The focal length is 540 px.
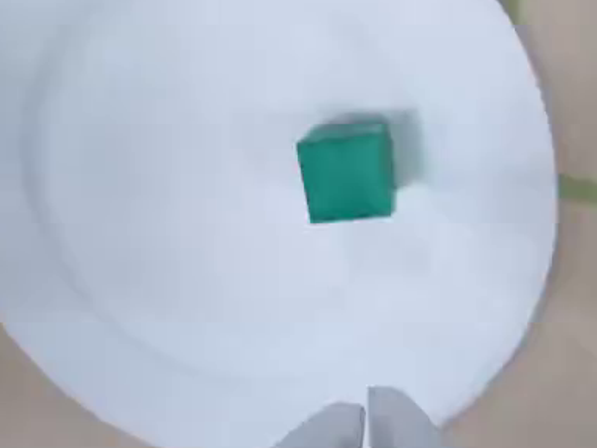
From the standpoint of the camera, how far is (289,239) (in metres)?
0.186

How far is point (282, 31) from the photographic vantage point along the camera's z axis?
15.9cm

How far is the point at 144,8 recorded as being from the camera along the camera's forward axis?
16.4cm

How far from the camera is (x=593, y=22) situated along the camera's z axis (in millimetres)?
152

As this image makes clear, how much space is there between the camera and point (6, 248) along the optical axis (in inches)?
8.27

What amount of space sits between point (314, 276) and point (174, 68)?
84 mm

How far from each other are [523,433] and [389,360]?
0.165ft

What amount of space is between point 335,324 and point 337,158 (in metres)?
0.069

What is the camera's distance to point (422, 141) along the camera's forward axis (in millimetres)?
161

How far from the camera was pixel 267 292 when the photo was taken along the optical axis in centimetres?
19.4

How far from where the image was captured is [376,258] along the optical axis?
181 mm

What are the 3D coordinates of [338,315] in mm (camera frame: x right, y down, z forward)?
(14, 32, 190)

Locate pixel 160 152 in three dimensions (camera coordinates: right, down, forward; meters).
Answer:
(-0.048, -0.025, 0.183)

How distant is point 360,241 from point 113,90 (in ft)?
0.321

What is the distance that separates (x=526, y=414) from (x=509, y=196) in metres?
0.080

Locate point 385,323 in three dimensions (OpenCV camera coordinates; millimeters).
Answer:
(29, 33, 186)

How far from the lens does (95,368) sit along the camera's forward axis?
0.712ft

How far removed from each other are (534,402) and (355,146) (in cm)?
10.9
